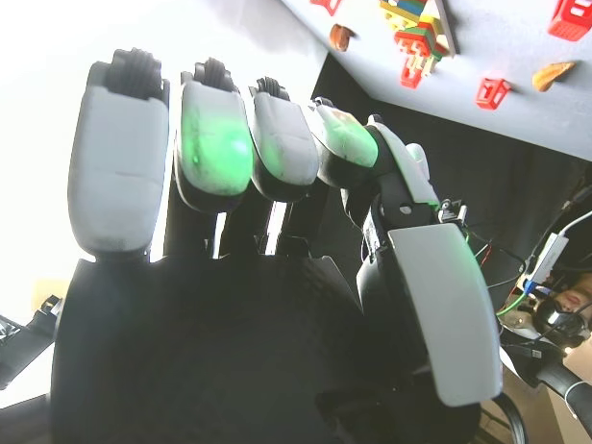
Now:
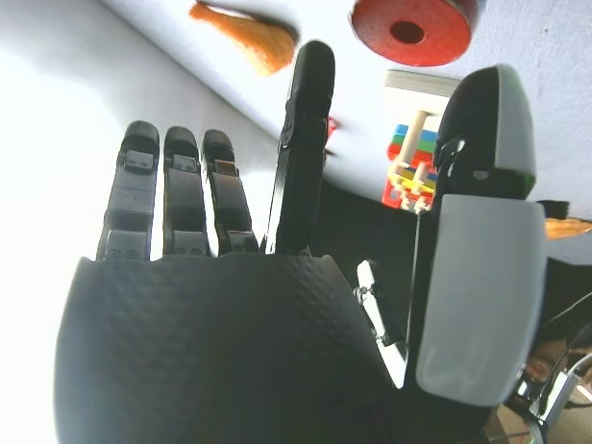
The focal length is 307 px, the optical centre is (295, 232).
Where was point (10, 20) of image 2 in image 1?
out of view
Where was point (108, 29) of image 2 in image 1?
out of view
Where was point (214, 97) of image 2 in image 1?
out of view
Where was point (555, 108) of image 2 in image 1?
out of view
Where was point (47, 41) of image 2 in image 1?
out of view
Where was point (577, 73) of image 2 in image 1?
out of view
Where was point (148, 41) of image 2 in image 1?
out of view
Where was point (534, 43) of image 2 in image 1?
out of view
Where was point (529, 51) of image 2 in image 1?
out of view
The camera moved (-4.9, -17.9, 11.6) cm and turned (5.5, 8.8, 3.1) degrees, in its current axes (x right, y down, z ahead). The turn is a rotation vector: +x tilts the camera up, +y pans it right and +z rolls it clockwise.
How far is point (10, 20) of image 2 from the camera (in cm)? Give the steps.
Same point in image 1: out of view, so can't triangulate
Depth by eye: about 23.1 cm
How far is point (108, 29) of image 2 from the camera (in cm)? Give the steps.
Same point in image 1: out of view, so can't triangulate
Depth by eye: about 28.5 cm
